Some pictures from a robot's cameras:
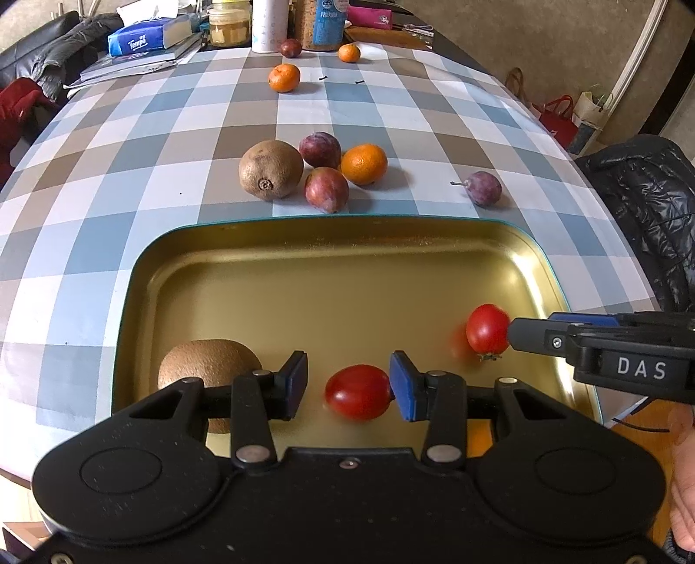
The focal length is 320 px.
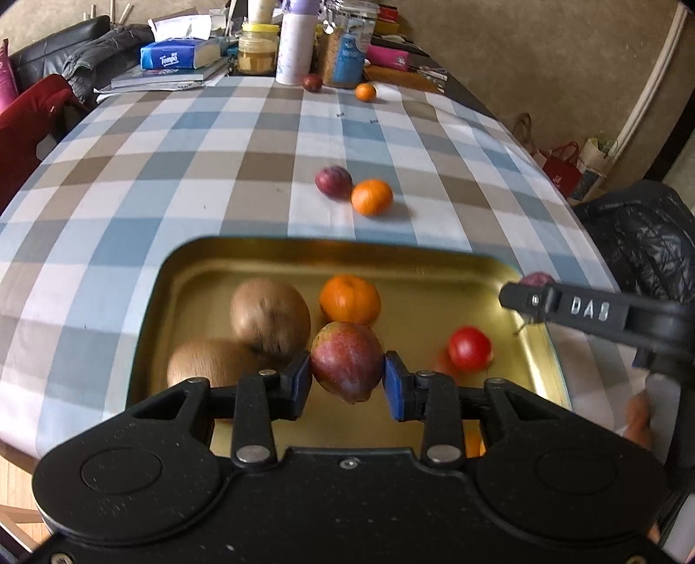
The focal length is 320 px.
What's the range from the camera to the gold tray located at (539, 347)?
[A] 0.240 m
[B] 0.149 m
[A]

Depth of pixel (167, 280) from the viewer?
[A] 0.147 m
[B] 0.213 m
[B]

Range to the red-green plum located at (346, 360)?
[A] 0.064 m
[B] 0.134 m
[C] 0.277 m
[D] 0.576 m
[B]

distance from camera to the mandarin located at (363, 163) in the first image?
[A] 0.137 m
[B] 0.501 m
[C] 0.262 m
[C]

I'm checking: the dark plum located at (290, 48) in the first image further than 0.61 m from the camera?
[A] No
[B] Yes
[A]

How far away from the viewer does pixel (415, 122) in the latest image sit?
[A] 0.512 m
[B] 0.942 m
[A]

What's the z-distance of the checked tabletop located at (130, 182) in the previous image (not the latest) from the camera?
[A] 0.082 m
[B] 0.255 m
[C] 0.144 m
[B]

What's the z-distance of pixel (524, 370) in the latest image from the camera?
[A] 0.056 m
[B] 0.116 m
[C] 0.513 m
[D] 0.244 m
[D]

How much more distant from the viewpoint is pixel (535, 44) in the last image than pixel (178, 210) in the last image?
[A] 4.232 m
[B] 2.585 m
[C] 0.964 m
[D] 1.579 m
[C]

